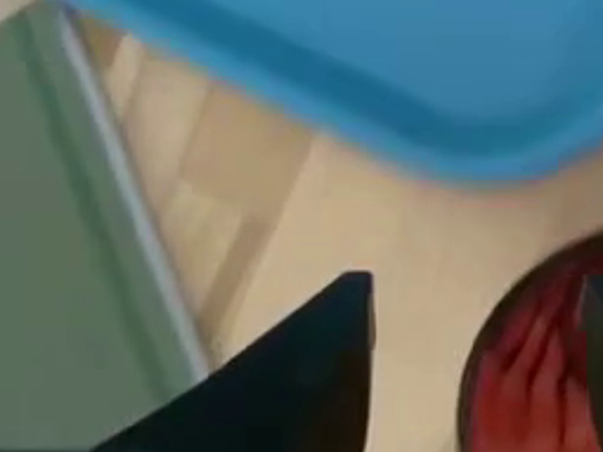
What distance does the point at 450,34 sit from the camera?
272mm

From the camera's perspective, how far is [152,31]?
0.299m

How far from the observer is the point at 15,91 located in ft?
1.138

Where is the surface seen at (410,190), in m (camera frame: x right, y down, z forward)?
(0.041, -0.013, 0.281)

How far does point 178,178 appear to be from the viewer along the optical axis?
32.0 centimetres

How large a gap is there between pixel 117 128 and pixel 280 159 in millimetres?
76

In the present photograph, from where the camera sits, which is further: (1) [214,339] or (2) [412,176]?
(1) [214,339]

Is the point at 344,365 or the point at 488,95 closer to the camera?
the point at 344,365

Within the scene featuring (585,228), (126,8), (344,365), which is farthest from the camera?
(126,8)

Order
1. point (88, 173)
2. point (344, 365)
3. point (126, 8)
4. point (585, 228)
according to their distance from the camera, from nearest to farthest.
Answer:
1. point (344, 365)
2. point (585, 228)
3. point (126, 8)
4. point (88, 173)

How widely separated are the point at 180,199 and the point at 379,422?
0.119 metres

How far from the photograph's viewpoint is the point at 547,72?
0.258m

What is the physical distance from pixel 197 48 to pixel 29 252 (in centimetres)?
12.5

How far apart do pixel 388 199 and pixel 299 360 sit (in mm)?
211

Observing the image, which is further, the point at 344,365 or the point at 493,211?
the point at 493,211

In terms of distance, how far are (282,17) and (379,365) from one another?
0.139 meters

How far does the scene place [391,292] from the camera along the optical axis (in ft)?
0.946

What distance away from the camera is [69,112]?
0.336m

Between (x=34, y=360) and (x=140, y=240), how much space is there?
7.7 centimetres

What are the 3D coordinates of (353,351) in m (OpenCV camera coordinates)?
(0.006, 0.013, 0.081)

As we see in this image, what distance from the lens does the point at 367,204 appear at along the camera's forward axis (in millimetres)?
288

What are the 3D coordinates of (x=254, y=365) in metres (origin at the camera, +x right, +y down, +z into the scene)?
(-0.004, 0.014, 0.078)

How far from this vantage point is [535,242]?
26.4 centimetres
